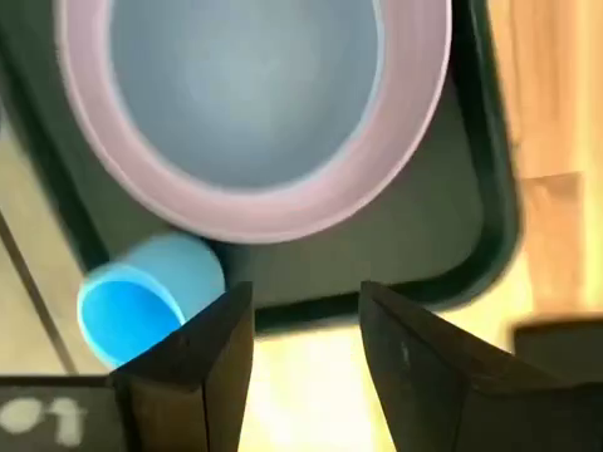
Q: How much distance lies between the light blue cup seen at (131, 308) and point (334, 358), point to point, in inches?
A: The distance is about 7.3 in.
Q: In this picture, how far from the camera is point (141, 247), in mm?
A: 303 mm.
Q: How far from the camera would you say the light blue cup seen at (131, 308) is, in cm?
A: Estimated at 29.5 cm.
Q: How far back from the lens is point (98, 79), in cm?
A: Around 28.1 cm.
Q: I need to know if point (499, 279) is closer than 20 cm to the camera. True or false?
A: False.
